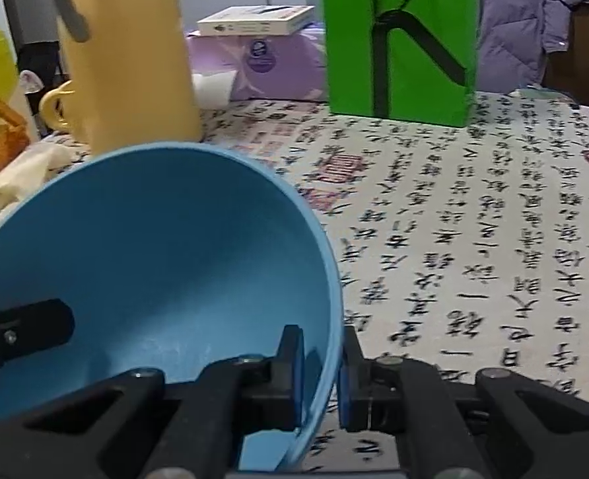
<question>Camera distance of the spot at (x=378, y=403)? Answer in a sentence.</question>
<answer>The spot at (x=378, y=403) appears at a camera distance of 9.0 centimeters.</answer>
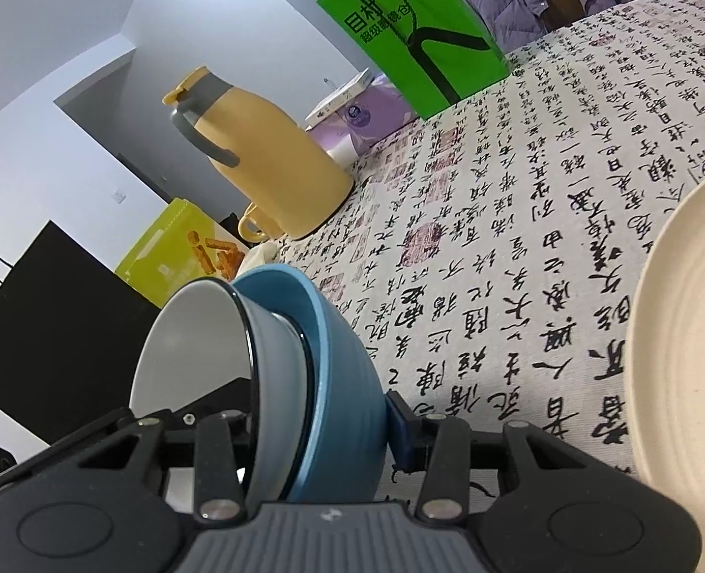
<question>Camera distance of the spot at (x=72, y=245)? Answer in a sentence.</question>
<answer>The spot at (x=72, y=245) appears at a camera distance of 43.0 centimeters.</answer>
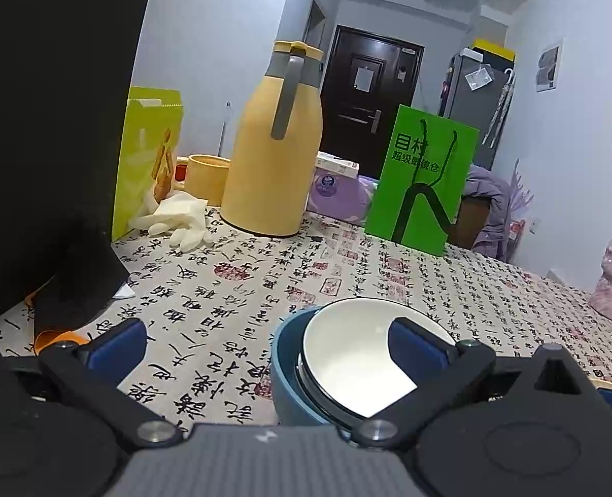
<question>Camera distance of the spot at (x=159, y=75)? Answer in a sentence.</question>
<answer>The spot at (x=159, y=75) appears at a camera distance of 285.6 centimeters.</answer>
